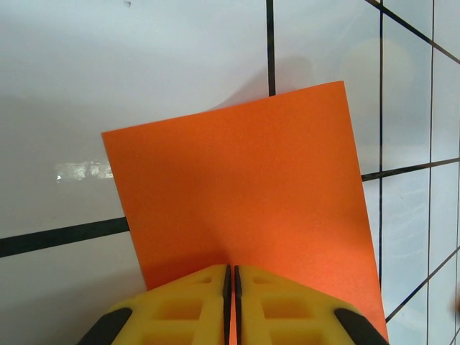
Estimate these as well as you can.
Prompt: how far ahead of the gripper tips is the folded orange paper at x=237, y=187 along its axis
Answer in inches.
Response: 0.6 inches.

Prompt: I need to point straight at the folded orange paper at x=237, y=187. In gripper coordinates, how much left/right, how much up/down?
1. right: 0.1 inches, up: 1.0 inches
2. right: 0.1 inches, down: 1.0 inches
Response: 1

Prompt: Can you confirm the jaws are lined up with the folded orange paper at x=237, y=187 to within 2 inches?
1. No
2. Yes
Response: 2

